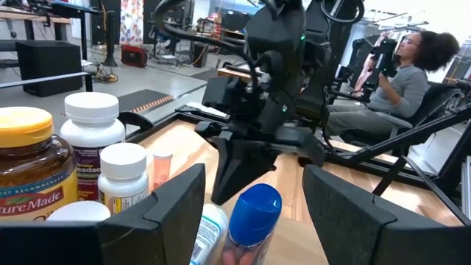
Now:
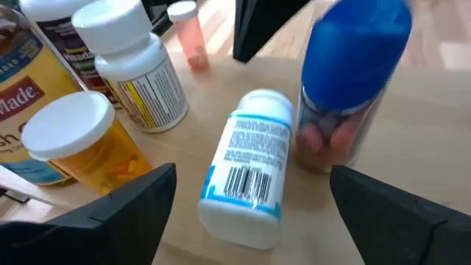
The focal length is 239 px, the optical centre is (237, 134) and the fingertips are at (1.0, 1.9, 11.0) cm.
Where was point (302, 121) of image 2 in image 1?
[225, 247]
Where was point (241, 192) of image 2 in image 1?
out of view
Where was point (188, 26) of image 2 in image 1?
[162, 164]
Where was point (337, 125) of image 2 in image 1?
[244, 253]
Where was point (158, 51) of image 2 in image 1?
[145, 182]
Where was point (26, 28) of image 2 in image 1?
[71, 153]
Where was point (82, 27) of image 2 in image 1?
[107, 162]
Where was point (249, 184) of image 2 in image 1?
out of view
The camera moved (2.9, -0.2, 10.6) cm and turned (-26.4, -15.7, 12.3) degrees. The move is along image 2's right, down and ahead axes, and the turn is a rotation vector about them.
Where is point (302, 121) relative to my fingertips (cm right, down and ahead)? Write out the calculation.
Same point in image 1: (225, 247)
Lens distortion: small
Corrected for the turn = (225, 247) rotated by (26.4, 15.7, -12.3) degrees = (302, 124)
Parallax in y = 124 - 121 = 3 px, too small to triangulate
Depth by eye: about 13.1 cm
Right of the camera = (x - centre x) * depth / focal length = (302 - 237) * 13.1 / 239 = 3.6 cm
Down from the camera = (y - centre y) * depth / focal length = (121 - 134) * 13.1 / 239 = -0.7 cm
Offset = (right, down, depth) - fingertips = (3.6, -0.7, 13.1) - (1.0, 1.9, 11.0) = (2.6, -2.6, 2.1) cm
Between the fingers? no
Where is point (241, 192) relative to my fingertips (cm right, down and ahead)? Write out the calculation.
Same point in image 1: out of view, so can't triangulate
Depth by eye: about 9.9 cm
Right of the camera = (x - centre x) * depth / focal length = (241 - 237) * 9.9 / 239 = 0.2 cm
Down from the camera = (y - centre y) * depth / focal length = (192 - 134) * 9.9 / 239 = 2.4 cm
Offset = (right, down, depth) - fingertips = (0.2, 2.4, 9.9) - (1.0, 1.9, 11.0) = (-0.8, 0.5, -1.1) cm
Between the fingers? yes
